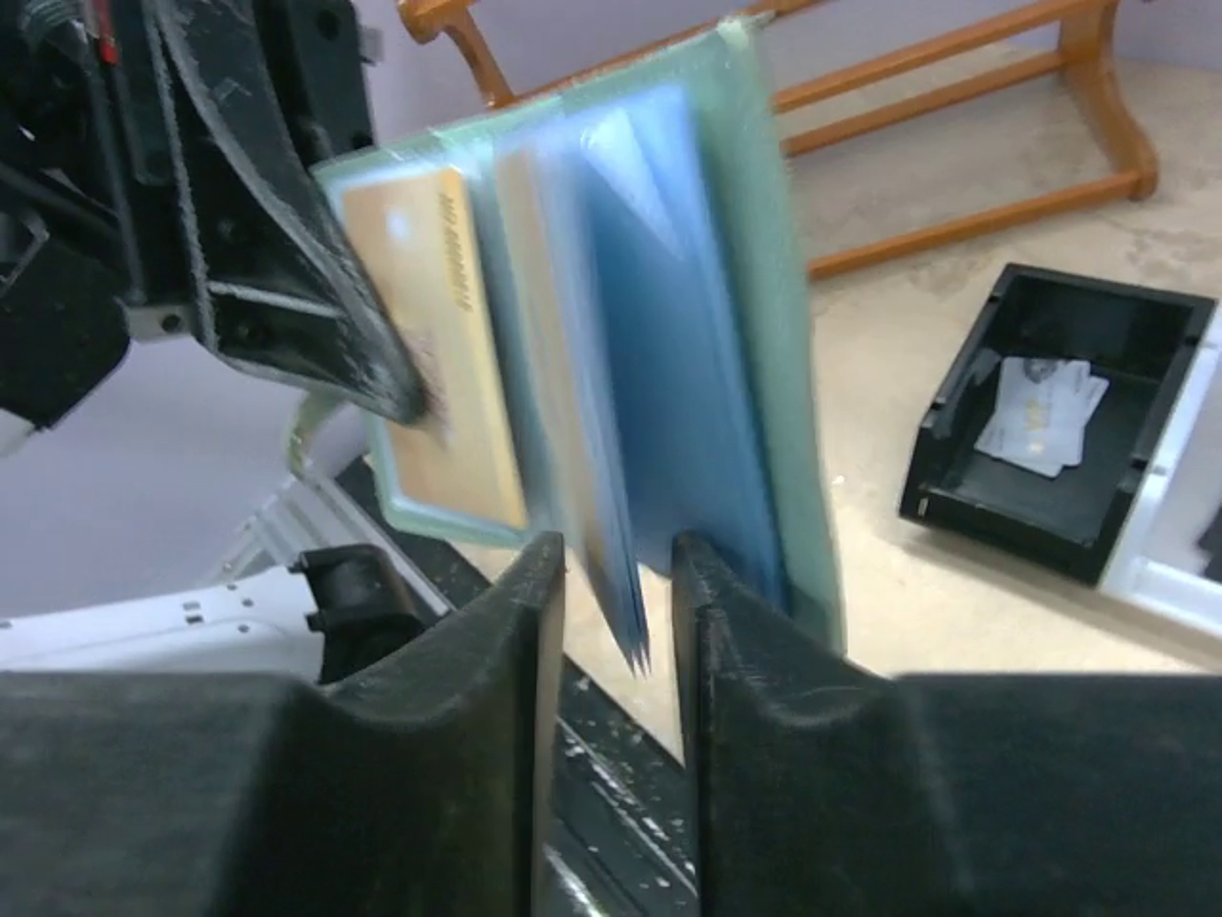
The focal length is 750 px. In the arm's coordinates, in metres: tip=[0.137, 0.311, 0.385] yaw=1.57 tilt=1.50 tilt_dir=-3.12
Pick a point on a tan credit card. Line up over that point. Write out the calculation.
Tan credit card: pixel (409, 224)
Where the gripper would land: (856, 828)
Gap right in the image ≈ -0.038 m
Gap up in the image ≈ 0.076 m
Image right, in the arm's axes = (cos(yaw), sin(yaw)) = (cos(1.57), sin(1.57)) = (0.001, 1.000)
Image up, in the arm's axes = (-sin(yaw), cos(yaw)) = (-1.000, 0.001)
Move = gap right * image right + gap up * image up = -0.038 * (0.001, 1.000) + 0.076 * (-1.000, 0.001) = (-0.076, -0.038) m
Target = tip + move = (0.137, 0.311) + (-0.076, -0.038) = (0.061, 0.273) m
Length of the move = sqrt((-0.076)^2 + (-0.038)^2) = 0.085 m
Lined up before the move (within 0.02 m)? 0.085 >= 0.02, so no
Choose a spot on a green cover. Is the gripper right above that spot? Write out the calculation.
Green cover: pixel (715, 65)
Where the gripper would land: (856, 828)
Gap right in the image ≈ 0.042 m, after correcting for the viewing angle (in raw pixels, the point is left of the landing spot)
Gap up in the image ≈ 0.041 m
Image right, in the arm's axes = (cos(yaw), sin(yaw)) = (cos(1.57), sin(1.57)) = (0.001, 1.000)
Image up, in the arm's axes = (-sin(yaw), cos(yaw)) = (-1.000, 0.001)
Move = gap right * image right + gap up * image up = 0.042 * (0.001, 1.000) + 0.041 * (-1.000, 0.001) = (-0.041, 0.042) m
Target = tip + move = (0.137, 0.311) + (-0.041, 0.042) = (0.096, 0.353) m
Length of the move = sqrt((-0.041)^2 + 0.042^2) = 0.059 m
Lined up (within 0.02 m)? 0.059 >= 0.02, so no
